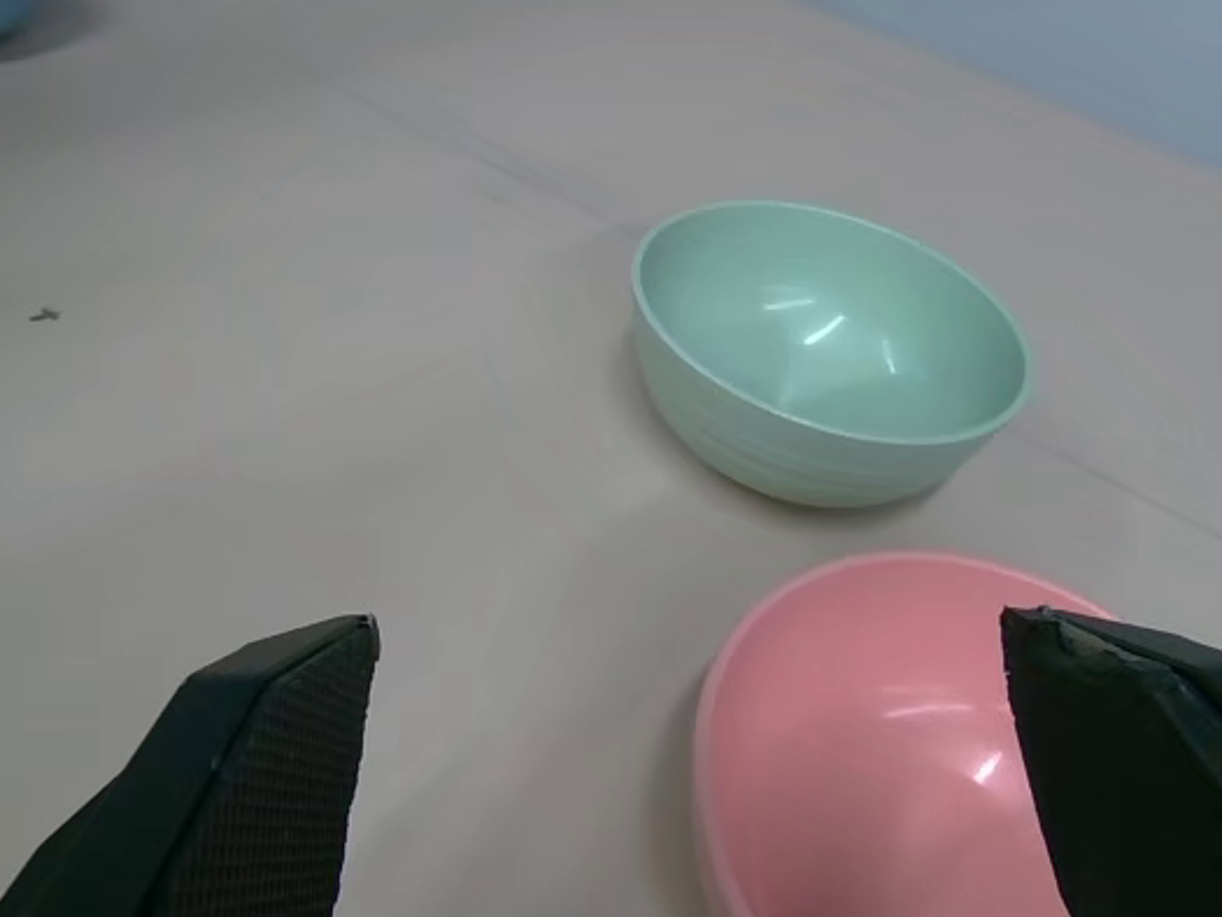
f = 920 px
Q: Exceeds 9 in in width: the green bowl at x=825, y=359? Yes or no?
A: No
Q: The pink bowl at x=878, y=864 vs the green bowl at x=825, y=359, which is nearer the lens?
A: pink bowl
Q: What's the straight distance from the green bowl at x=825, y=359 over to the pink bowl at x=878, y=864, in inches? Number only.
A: 7.6
